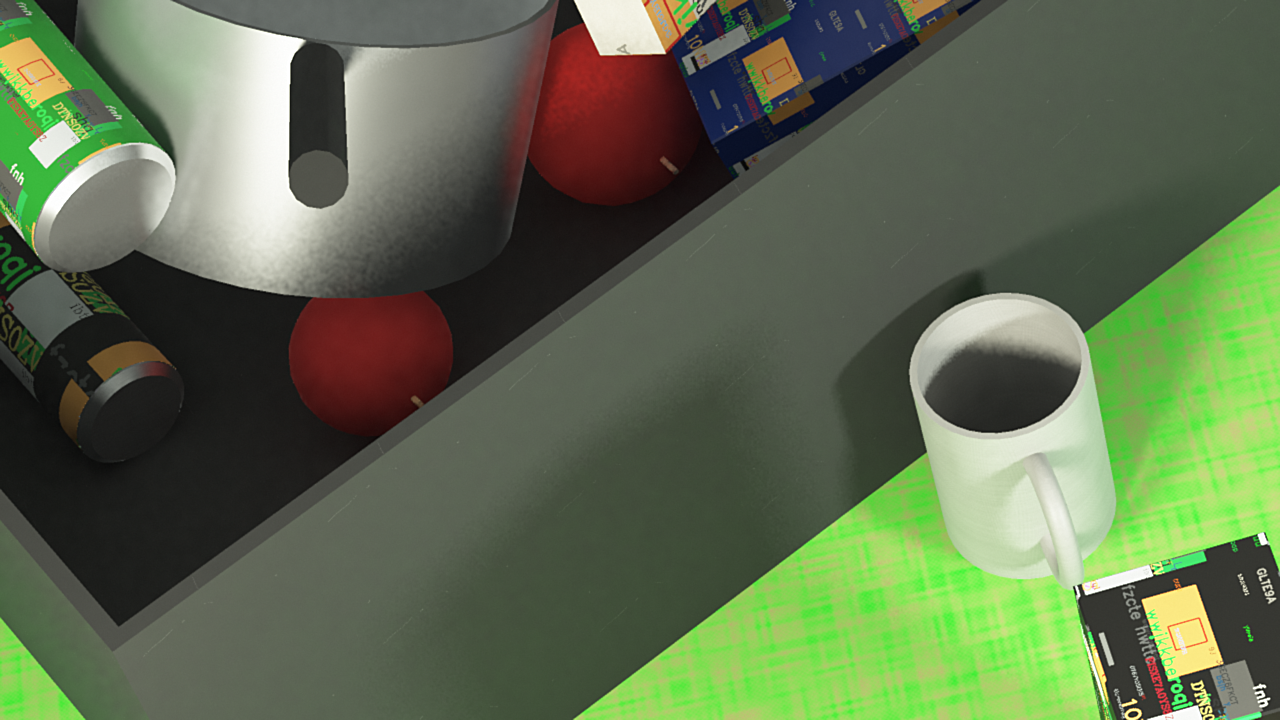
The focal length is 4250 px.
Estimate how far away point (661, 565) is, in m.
1.697
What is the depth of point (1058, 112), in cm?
167.9
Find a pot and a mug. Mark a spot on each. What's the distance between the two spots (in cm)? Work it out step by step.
Pot: at (402, 125), depth ≈ 171.3 cm
Mug: at (1027, 474), depth ≈ 166.3 cm
Difference across the image ≈ 28.4 cm
Depth difference = 171.3 − 166.3 = 5.0 cm
Straight-line distance = √(difference across the image² + depth difference²) = √(28.4² + 5.0²) = 28.8 cm
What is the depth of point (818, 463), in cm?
172.3
